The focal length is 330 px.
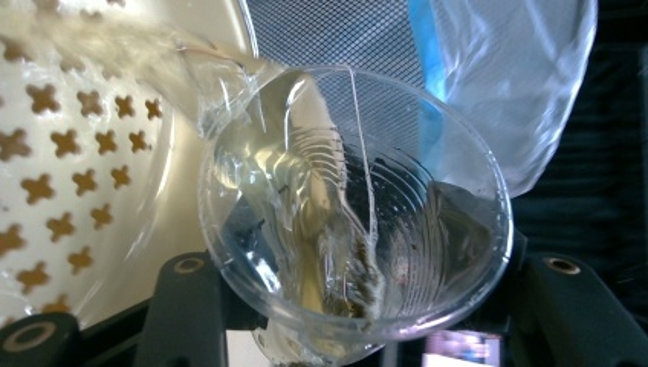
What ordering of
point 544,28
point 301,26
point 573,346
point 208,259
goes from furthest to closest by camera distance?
1. point 301,26
2. point 544,28
3. point 208,259
4. point 573,346

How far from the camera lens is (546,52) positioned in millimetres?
192

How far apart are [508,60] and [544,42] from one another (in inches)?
0.80

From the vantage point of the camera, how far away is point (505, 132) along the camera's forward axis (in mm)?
217

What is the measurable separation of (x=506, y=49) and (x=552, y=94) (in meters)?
0.038

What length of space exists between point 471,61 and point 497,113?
3.7 centimetres

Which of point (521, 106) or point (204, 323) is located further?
point (521, 106)

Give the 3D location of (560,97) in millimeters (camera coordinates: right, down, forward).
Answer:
(142, -52, 198)

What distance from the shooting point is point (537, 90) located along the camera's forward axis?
20.0cm

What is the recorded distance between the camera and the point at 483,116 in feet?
0.695

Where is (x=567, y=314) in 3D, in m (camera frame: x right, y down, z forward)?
(0.043, 0.023, 0.058)

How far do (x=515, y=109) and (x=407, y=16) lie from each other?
96 mm

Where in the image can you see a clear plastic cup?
(355, 207)

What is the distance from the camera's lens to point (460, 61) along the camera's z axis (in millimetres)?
201

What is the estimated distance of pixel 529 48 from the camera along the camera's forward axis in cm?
19.3

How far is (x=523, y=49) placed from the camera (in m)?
0.195

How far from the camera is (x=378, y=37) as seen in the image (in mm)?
240

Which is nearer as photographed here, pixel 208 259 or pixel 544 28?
pixel 208 259
